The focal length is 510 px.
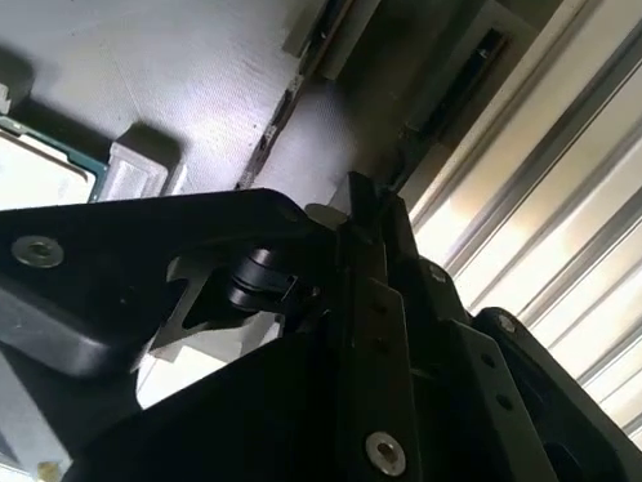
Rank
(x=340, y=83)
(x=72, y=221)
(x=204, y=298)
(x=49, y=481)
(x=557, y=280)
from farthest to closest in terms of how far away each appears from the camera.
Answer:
(x=557, y=280) → (x=340, y=83) → (x=204, y=298) → (x=72, y=221) → (x=49, y=481)

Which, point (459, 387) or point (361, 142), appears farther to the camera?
point (361, 142)

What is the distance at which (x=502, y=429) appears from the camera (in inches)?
2.87

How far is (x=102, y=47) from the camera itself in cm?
14.3

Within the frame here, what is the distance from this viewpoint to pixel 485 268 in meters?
0.183

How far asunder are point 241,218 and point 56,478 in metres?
0.057

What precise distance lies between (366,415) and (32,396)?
0.042 metres

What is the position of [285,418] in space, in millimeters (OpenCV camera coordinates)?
(-5, 25, 73)

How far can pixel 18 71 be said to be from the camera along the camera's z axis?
14.8cm

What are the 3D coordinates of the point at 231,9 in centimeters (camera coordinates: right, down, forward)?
(-2.4, -6.2, 13.6)

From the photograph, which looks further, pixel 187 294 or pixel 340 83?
pixel 340 83

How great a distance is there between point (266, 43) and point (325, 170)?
4.1 cm

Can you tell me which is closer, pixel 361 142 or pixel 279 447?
pixel 279 447

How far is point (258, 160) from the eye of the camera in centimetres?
15.7

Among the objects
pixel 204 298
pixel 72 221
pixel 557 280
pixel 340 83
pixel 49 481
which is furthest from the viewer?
pixel 557 280

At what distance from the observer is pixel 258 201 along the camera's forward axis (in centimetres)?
11.3

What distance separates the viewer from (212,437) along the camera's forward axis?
0.216ft

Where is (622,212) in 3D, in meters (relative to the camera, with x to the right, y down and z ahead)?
(0.103, -0.010, 0.168)

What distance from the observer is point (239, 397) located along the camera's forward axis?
7.3cm

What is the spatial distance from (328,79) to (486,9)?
0.047m

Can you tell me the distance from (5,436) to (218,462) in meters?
0.030

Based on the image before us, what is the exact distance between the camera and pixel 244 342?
0.189 meters
